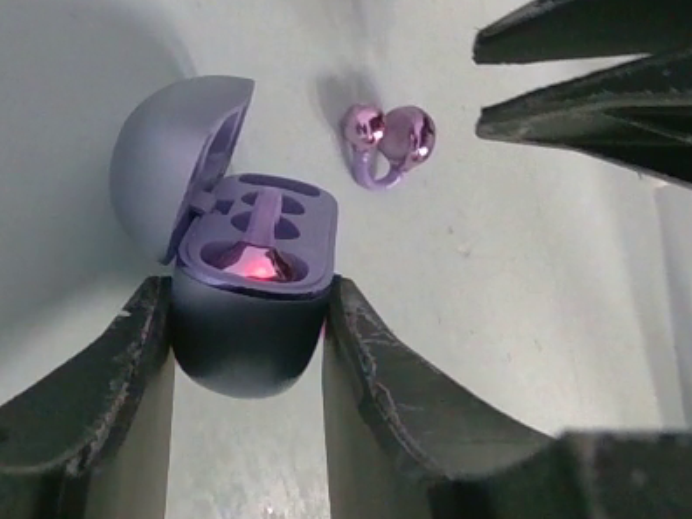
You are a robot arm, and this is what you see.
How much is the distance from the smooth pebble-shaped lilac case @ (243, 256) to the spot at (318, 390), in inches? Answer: 3.5 inches.
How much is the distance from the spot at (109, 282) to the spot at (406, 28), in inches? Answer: 5.4 inches.
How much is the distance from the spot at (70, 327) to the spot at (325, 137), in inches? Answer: 3.7 inches.
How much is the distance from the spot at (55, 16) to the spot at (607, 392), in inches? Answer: 12.8 inches.
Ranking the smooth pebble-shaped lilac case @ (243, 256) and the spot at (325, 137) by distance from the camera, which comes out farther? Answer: The spot at (325, 137).
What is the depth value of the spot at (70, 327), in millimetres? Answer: 143 millimetres.
